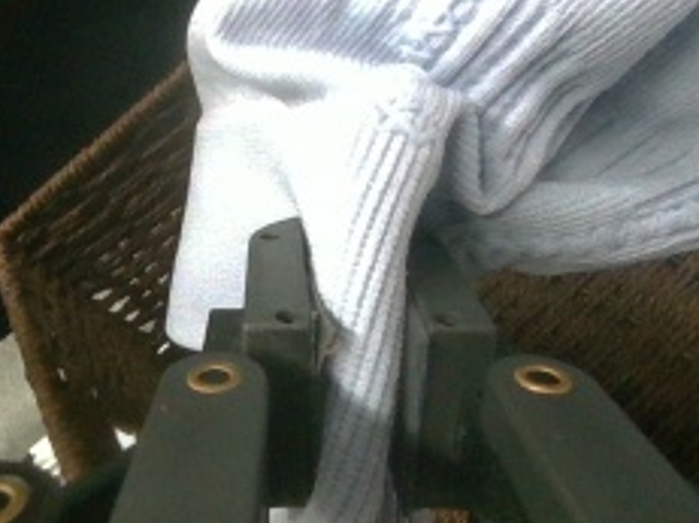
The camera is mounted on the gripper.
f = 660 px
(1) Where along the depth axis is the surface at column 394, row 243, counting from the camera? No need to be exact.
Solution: about 0.09 meters
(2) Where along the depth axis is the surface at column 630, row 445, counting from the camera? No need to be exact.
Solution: about 0.06 meters
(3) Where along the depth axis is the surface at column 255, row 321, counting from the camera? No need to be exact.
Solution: about 0.08 meters
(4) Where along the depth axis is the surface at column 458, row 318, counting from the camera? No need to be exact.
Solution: about 0.08 meters
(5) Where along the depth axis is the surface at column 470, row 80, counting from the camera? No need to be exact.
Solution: about 0.10 meters
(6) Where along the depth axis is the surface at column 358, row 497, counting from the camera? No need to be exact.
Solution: about 0.09 meters
